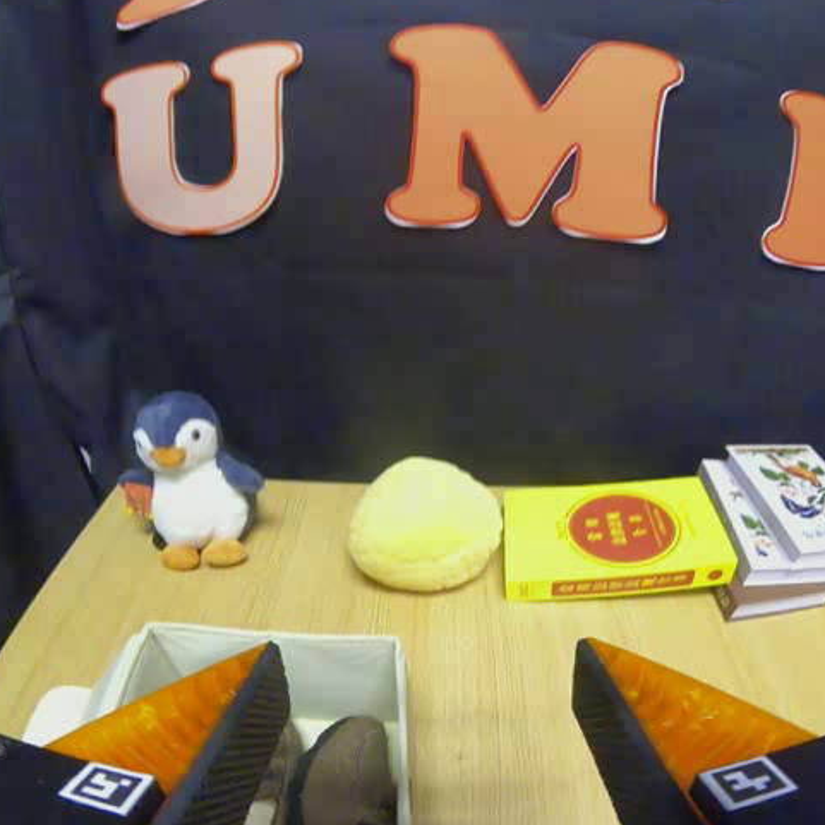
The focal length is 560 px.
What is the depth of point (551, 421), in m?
0.819
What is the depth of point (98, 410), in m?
0.879
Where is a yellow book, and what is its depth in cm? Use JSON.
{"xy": [628, 537], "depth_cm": 61.4}
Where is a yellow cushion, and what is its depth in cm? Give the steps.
Position in the image: (429, 511)
Endpoints: (361, 496), (487, 559)
Size in the image = √((487 - 361)² + (559 - 496)²) = 141 px
True size ≈ 15.4 cm
Distance from the camera = focal length × true size / size in the image = 560 × 15.4 / 141 = 61.2 cm
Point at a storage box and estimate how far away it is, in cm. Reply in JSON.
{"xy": [345, 666], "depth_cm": 36.0}
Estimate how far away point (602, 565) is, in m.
0.579
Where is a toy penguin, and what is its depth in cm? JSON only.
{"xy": [201, 494], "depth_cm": 59.6}
